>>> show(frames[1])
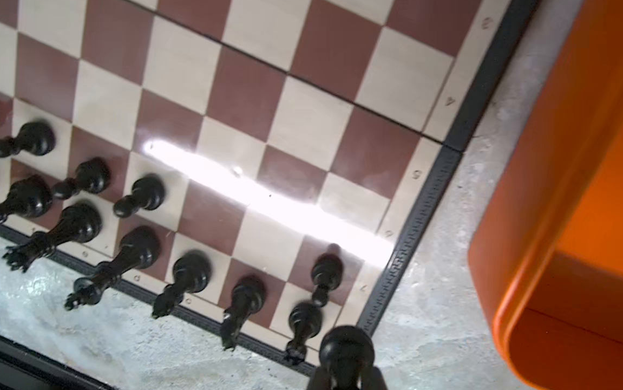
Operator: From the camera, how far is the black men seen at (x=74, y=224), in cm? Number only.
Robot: 19.6
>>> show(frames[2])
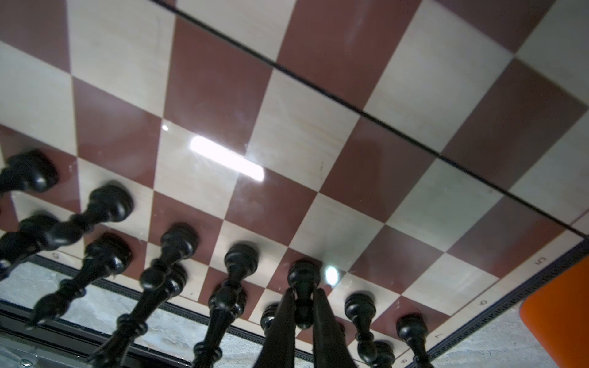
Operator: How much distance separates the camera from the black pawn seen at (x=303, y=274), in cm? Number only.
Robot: 9.5
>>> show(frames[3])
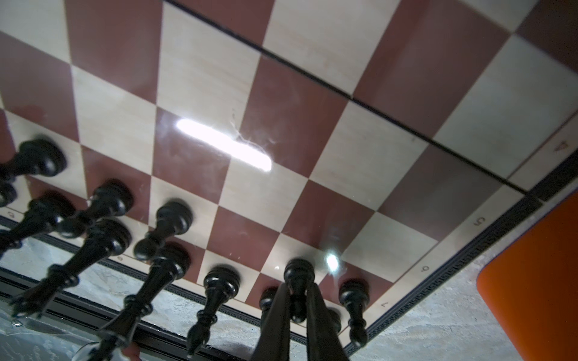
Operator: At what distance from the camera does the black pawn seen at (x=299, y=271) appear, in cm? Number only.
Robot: 10.0
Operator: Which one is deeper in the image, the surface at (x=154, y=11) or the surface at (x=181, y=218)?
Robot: surface at (x=181, y=218)
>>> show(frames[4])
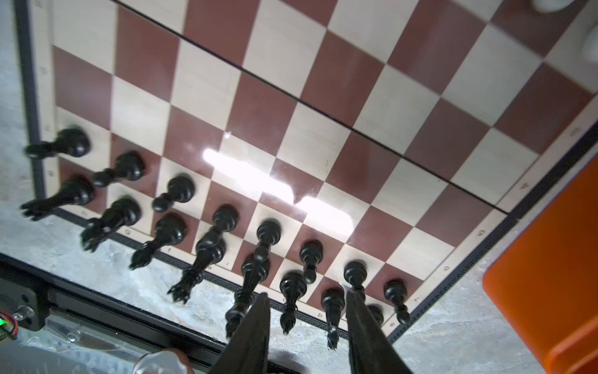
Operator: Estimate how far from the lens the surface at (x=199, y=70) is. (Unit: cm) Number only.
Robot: 10.6
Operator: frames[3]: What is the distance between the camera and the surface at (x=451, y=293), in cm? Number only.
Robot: 12.4
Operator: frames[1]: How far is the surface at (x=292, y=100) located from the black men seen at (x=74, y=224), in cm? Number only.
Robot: 12.7
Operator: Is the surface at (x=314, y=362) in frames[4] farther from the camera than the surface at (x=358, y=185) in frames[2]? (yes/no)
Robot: yes
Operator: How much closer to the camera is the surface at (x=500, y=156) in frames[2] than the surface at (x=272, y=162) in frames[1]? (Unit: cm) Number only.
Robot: 10.1
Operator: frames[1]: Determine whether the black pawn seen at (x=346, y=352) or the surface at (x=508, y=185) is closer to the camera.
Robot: black pawn seen at (x=346, y=352)
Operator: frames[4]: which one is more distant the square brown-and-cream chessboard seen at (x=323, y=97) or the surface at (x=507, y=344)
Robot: surface at (x=507, y=344)
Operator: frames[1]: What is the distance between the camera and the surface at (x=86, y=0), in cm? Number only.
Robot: 16.6
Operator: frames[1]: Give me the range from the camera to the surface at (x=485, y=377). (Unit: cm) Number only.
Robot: 20.7
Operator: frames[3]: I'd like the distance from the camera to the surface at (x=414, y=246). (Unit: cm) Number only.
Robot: 9.0
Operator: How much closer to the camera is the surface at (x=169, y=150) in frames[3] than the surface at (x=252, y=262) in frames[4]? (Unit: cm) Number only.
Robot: 6.1
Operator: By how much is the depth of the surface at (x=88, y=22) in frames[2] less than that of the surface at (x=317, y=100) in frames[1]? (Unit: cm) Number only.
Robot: 9.6
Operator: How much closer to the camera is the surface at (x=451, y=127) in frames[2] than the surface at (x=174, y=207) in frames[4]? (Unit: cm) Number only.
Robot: 7.0
